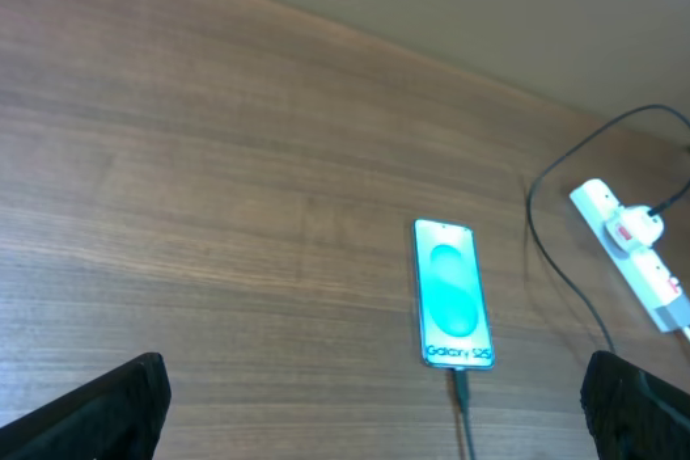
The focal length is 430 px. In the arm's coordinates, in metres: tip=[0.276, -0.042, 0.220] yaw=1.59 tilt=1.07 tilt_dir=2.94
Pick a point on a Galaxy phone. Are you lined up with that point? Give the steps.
Galaxy phone: pixel (457, 344)
Spot straight below the gripper: (240, 453)
Gap right in the image: about 0.174 m
Gap up in the image: about 0.094 m
Image right, in the arm's axes = (cos(yaw), sin(yaw)) = (cos(1.59), sin(1.59)) = (-0.019, 1.000)
Image up, in the arm's axes = (-sin(yaw), cos(yaw)) = (-1.000, -0.019)
Move = gap right * image right + gap up * image up = 0.174 * (-0.019, 1.000) + 0.094 * (-1.000, -0.019) = (-0.097, 0.172) m
Target = tip + move = (0.276, -0.042) + (-0.097, 0.172) = (0.179, 0.130) m
Distance to move = sqrt((-0.097)^2 + 0.172^2) = 0.197 m
Lined up (within 0.02 m)? 0.197 >= 0.02, so no
